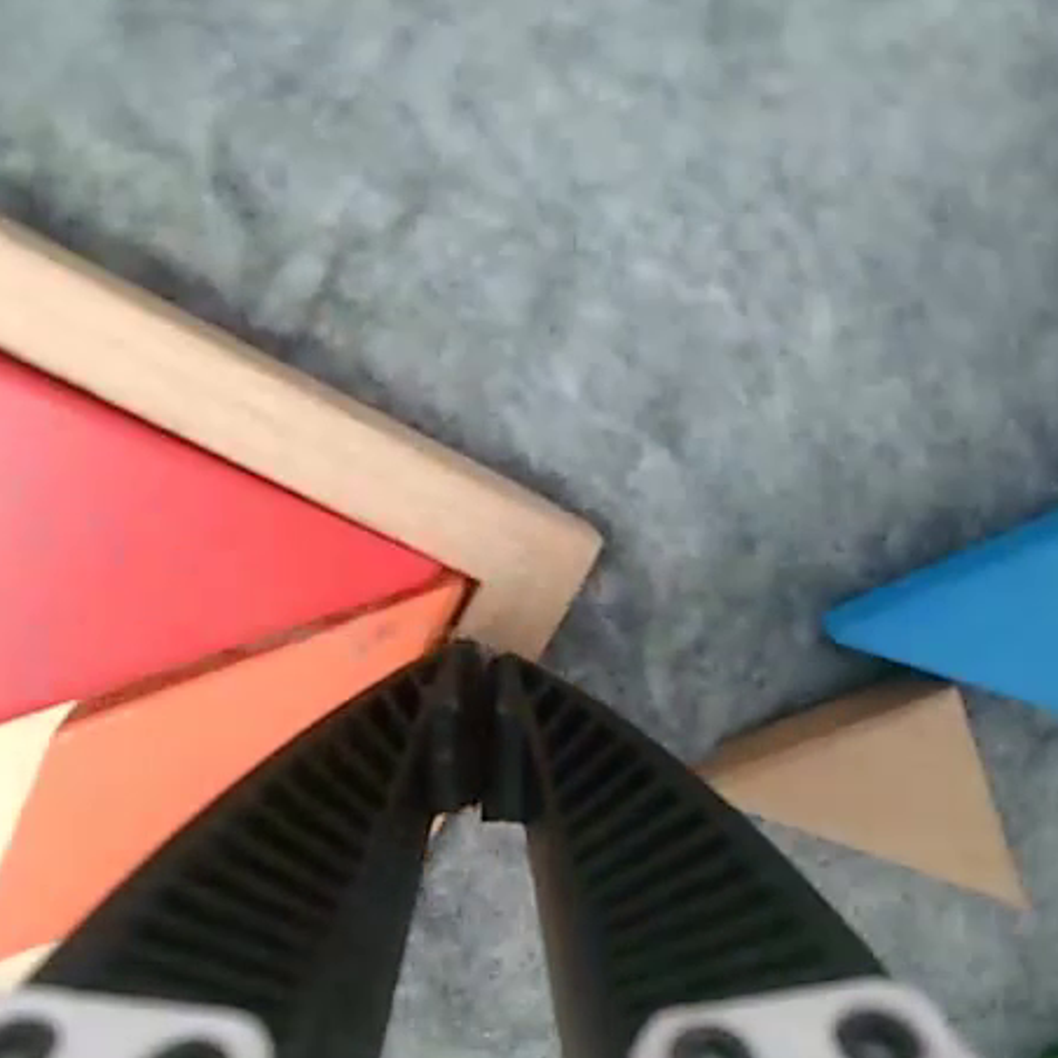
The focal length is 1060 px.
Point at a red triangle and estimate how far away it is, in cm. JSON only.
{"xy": [22, 537], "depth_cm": 11.4}
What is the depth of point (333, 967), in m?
0.08
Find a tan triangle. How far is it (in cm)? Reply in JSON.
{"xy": [876, 771], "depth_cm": 13.0}
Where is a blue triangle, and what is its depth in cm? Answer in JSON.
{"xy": [1052, 595], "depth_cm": 12.3}
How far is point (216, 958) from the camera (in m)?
0.08
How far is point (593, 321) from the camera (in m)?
0.12
